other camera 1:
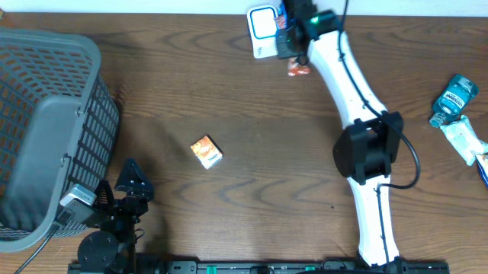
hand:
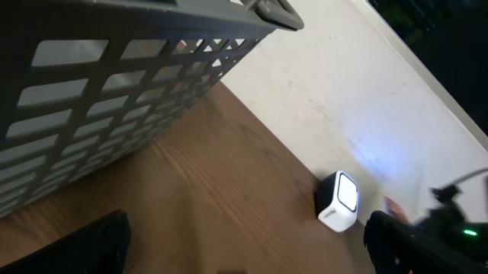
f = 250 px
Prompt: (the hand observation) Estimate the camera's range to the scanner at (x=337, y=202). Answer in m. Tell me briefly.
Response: 0.557 m or so.

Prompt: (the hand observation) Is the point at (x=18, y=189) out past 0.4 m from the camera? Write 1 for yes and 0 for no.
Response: 0

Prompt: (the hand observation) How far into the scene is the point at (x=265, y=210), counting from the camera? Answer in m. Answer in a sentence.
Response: I'd estimate 0.470 m.

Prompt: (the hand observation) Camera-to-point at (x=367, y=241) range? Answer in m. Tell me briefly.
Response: About 0.090 m.

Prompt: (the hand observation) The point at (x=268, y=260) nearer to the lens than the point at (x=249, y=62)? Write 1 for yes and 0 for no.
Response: 1

